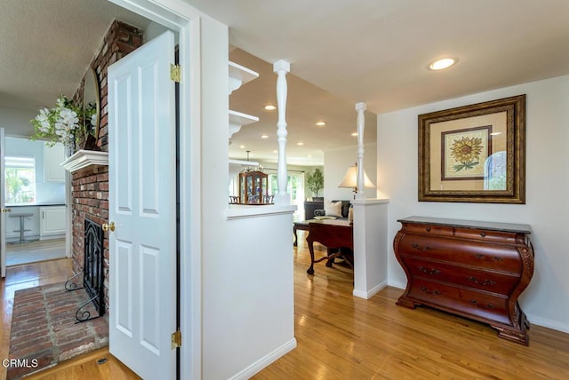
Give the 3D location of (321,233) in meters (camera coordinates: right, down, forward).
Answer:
(0.51, 0.60, 3.55)

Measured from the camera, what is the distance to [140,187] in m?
1.51

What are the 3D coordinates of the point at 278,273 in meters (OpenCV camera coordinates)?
(-0.04, 0.58, 1.80)

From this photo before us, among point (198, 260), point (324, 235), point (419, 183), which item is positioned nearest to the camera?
point (198, 260)

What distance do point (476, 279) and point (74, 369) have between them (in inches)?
120

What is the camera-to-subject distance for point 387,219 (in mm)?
3205

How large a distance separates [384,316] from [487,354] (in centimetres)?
76

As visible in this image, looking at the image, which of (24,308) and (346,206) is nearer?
(24,308)

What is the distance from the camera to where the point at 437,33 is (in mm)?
1564

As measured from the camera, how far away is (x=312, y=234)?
365 centimetres

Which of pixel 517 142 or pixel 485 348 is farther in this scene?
pixel 517 142

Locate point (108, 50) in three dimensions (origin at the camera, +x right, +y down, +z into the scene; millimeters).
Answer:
(-1345, -1067, 1972)

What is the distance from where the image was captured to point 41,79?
2.73 m

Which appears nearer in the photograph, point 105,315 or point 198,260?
point 198,260

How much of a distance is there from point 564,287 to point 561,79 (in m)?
1.75

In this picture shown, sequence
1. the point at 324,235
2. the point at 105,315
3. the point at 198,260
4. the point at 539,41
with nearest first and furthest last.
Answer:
the point at 198,260, the point at 539,41, the point at 105,315, the point at 324,235

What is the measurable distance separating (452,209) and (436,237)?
1.81ft

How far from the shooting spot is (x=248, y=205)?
179 cm

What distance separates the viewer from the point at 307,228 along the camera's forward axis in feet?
13.4

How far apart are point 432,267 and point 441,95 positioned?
5.58 feet

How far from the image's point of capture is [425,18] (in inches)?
56.4

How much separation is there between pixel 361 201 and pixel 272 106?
5.55 feet

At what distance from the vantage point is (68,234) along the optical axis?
14.1ft
